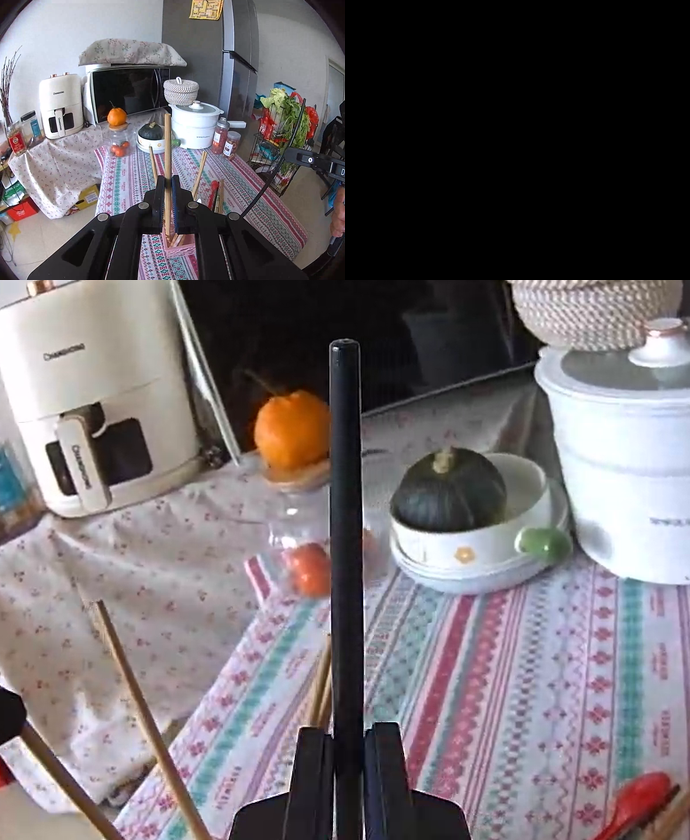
[request] What is the direct line distance between the red spoon at pixel (635, 808) and the white bowl at pixel (479, 555)? Roughly is fine.
[reply] Just about 0.27 m.
[request] How far back from the lens is point (240, 799)? Roughly is fine.
[reply] Depth: 0.47 m.
[request] What's the depth to the white bowl at pixel (479, 555)? Roughly is fine.
[reply] Looks like 0.56 m.
[request] I want to know how far point (460, 487) is from the camera. Roughly is fine.
[reply] I'd say 0.58 m.
[request] Depth reading at the red spoon at pixel (635, 808)? Roughly is fine.
[reply] Estimated at 0.35 m.
[request] Camera-wise, point (48, 347) or point (425, 823), which is closer?
[reply] Should be point (425, 823).
[request] Do you think point (108, 425) or point (595, 400) is closer to the camera?
[reply] Should be point (595, 400).
